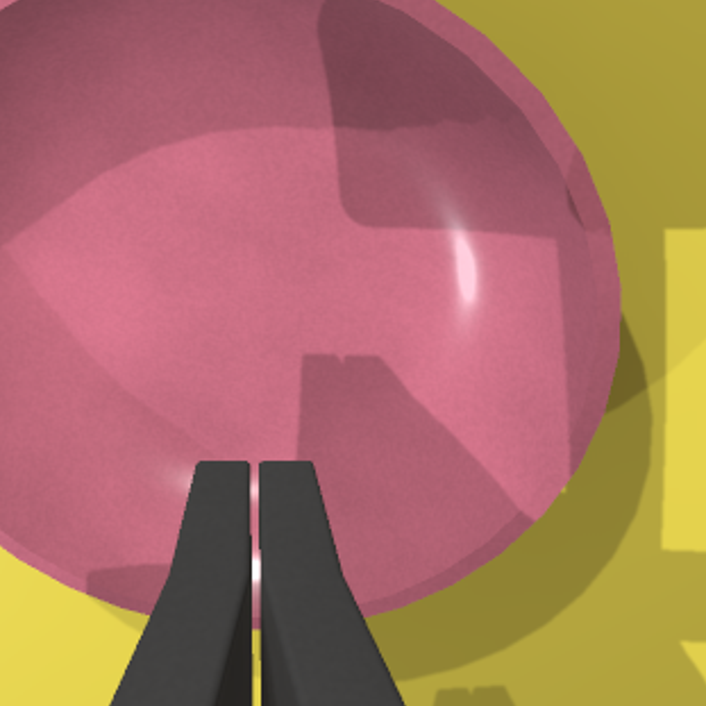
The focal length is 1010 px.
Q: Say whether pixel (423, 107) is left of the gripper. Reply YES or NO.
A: NO.
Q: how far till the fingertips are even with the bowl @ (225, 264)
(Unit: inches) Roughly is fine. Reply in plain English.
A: The bowl is 2 inches ahead.
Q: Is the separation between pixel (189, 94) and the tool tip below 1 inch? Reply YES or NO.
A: NO.
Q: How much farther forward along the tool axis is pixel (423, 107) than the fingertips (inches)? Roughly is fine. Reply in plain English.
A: Close to 2 inches.
